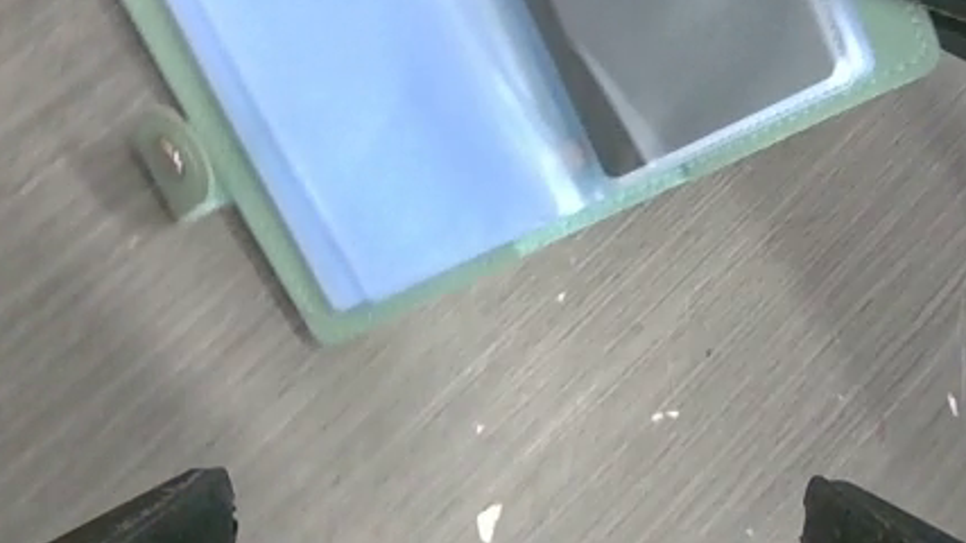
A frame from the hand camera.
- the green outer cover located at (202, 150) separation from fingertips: 5 in
